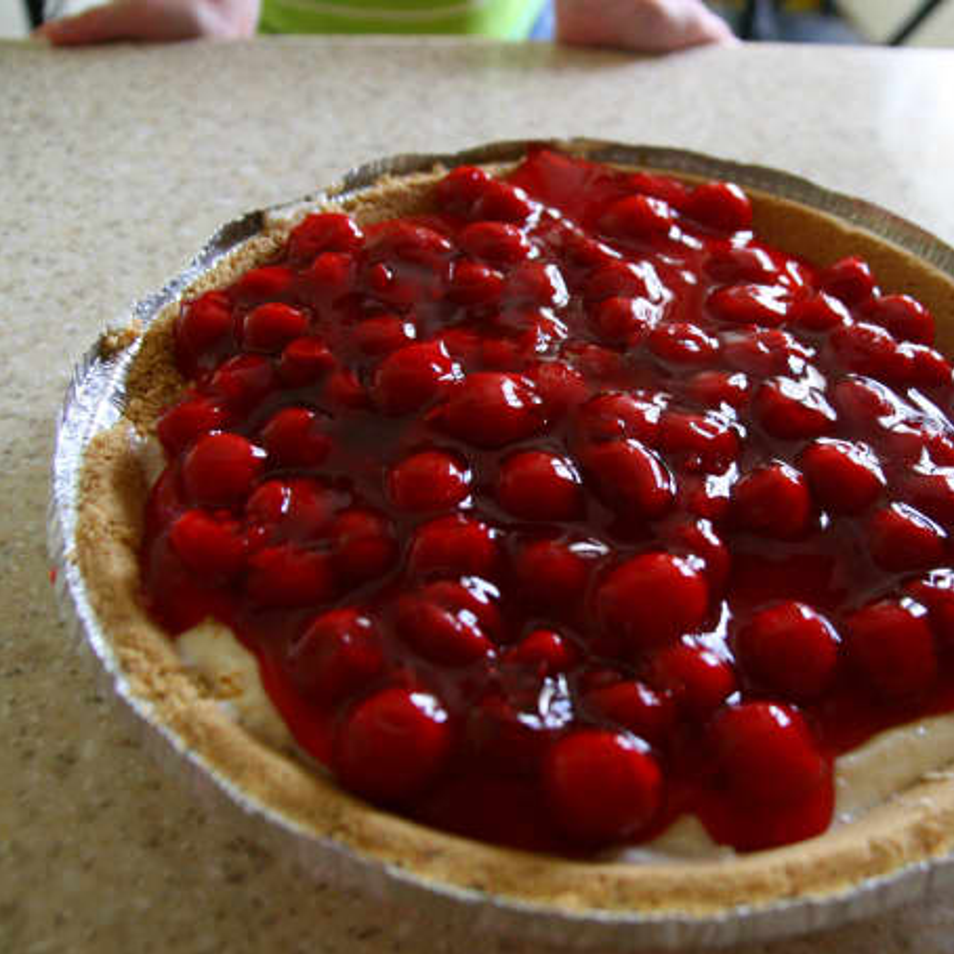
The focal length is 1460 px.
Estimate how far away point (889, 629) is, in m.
0.288
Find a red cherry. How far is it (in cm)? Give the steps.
Location: (393, 744)
Endpoints: (345, 784), (442, 707)
Apparent size = sqrt((442 - 345)**2 + (784 - 707)**2) = 124 px
Real size ~ 2.2 cm
Depth = focal length * real size / apparent size = 1460 * 2.2 / 124 = 25.9 cm
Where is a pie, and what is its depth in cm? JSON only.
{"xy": [606, 543], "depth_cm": 30.1}
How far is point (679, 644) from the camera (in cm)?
28.4
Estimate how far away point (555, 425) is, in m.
0.323
